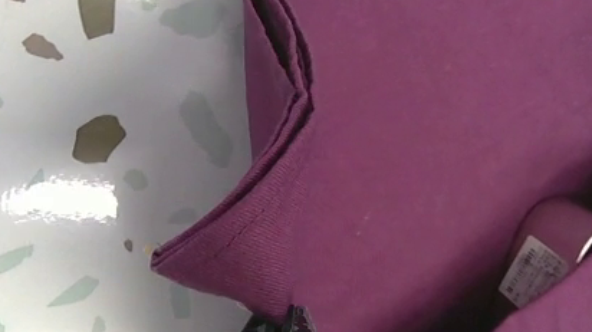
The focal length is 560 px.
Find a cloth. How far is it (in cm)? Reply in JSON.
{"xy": [480, 45], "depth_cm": 25.3}
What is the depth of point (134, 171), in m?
0.20
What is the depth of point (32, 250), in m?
0.19
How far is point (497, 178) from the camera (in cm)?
29.8
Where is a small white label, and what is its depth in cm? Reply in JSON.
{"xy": [538, 268], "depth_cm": 31.2}
